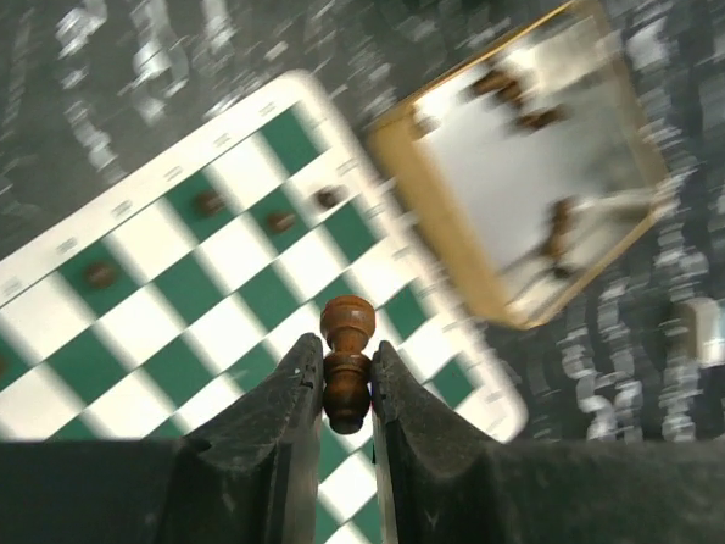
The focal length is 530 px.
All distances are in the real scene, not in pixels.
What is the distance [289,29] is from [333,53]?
0.108ft

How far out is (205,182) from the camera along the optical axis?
329mm

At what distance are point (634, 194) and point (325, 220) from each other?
0.891 feet

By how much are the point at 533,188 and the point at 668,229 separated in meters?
0.18

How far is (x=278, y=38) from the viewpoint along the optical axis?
1.137ft

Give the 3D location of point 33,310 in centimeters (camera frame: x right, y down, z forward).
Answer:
(-18.5, 2.2, 29.2)

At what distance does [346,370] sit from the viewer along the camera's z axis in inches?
5.14

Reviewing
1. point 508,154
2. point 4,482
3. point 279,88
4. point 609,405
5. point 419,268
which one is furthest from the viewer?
point 609,405

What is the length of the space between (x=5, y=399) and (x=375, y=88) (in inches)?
11.97

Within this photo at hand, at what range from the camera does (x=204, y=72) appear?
328mm

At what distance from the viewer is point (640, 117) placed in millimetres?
491

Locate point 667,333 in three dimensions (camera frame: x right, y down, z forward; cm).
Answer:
(30.1, 6.1, 52.0)

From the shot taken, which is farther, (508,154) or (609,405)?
(609,405)

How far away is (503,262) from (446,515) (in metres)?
0.40

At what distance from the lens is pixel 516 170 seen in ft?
1.40

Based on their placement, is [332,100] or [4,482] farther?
[332,100]

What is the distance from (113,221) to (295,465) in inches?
11.02

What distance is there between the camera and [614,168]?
45.6cm

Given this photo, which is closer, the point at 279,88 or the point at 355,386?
the point at 355,386

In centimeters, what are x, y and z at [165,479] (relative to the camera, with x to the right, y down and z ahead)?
(-1.2, 1.3, 3.3)

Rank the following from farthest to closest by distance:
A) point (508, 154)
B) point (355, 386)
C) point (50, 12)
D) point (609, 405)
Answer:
point (609, 405), point (508, 154), point (50, 12), point (355, 386)

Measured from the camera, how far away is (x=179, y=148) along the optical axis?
322mm

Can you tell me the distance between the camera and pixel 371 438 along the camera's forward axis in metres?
0.39
